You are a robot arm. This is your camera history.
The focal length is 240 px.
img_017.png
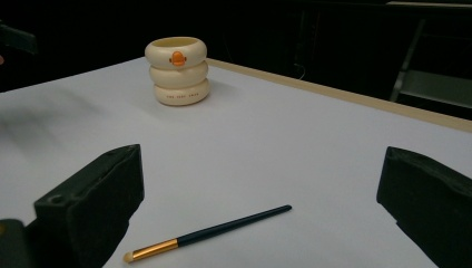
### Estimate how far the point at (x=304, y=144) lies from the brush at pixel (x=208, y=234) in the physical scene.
Around 17.7 cm

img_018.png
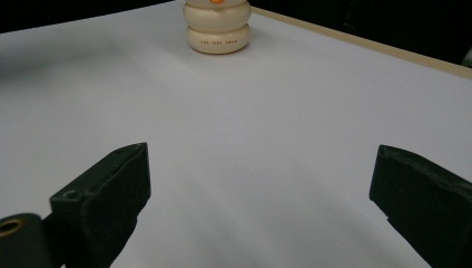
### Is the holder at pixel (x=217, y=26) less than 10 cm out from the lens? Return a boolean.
False

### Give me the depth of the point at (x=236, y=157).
Around 21.1 cm

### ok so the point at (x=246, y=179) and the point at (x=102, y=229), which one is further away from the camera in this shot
The point at (x=246, y=179)

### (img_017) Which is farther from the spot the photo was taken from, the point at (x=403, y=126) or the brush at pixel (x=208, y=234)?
The point at (x=403, y=126)

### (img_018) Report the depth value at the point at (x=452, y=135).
Around 22.6 cm

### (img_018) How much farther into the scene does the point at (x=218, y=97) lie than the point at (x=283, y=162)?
Around 7.6 cm

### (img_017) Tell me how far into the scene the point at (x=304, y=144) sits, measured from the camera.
Around 32.2 cm

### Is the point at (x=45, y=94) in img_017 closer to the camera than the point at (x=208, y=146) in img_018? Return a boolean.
False

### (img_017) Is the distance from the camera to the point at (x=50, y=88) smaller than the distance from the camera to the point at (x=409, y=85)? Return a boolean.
True

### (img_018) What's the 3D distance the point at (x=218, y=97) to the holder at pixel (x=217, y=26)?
Around 12.4 cm

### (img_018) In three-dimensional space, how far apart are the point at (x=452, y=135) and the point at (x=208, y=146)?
Around 22.9 cm

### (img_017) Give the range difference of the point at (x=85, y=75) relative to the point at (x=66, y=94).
Around 9.5 cm

